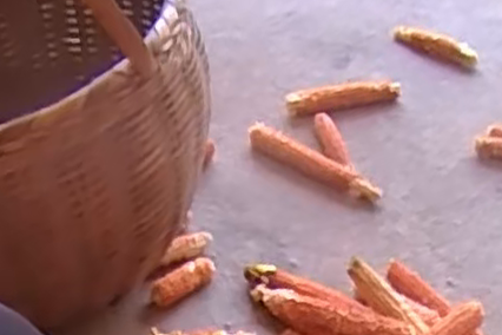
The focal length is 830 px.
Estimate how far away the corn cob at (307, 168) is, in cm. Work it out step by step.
Endpoints: (248, 131), (380, 197)
True span: about 20.1 cm
Span in the image = sqrt((380 - 248)^2 + (197 - 131)^2) = 148 px
Distance from the camera = focal length * true span / span in the image = 830 * 20.1 / 148 = 112.7 cm
